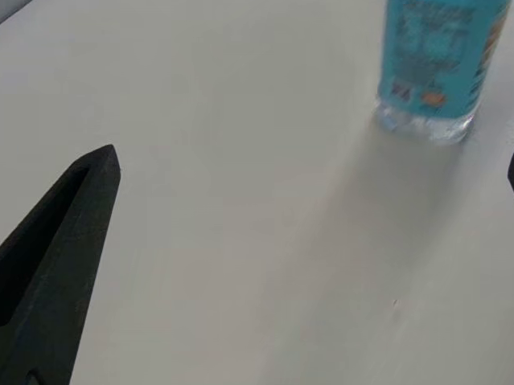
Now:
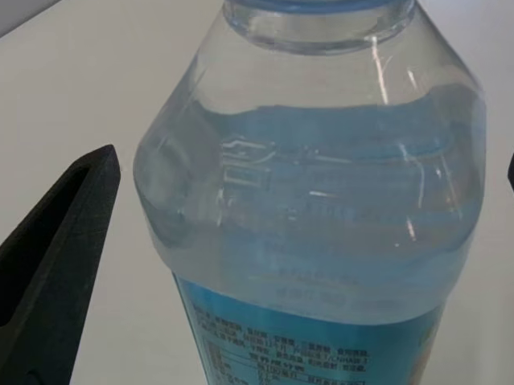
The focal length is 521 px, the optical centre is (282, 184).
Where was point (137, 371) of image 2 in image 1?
[329, 79]
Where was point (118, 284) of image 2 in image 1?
[315, 36]
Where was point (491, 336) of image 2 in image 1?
out of view
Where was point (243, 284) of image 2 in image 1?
out of view
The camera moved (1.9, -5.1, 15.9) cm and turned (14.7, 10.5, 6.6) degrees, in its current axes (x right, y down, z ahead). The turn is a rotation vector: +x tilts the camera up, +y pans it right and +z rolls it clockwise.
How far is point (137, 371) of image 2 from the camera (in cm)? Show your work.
Same point in image 1: (329, 79)
Lens distortion: small
With the camera's turn undone = (329, 79) rotated by (-14.7, -10.5, -6.6) degrees = (228, 215)
Parallax in y = 215 - 371 = -156 px
Pixels from centre = 215 - 184 = 31 px
Depth = (focal length × move down - pixels from centre × move ahead) / parallax = (521 × (-5.1) - 31 × 15.9) / (-156) = (-2657.1 - 492.9) / (-156) = -3150 / (-156) = 20.2 cm
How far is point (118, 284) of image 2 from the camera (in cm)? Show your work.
Same point in image 1: (315, 36)
Lens distortion: small
With the camera's turn undone = (315, 36) rotated by (-14.7, -10.5, -6.6) degrees = (210, 176)
Parallax in y = 176 - 284 = -108 px
Pixels from centre = 176 - 184 = -8 px
Depth = (focal length × move down - pixels from centre × move ahead) / parallax = (521 × (-5.1) - (-8) × 15.9) / (-108) = (-2657.1 - (-127.2)) / (-108) = -2529.9 / (-108) = 23.4 cm
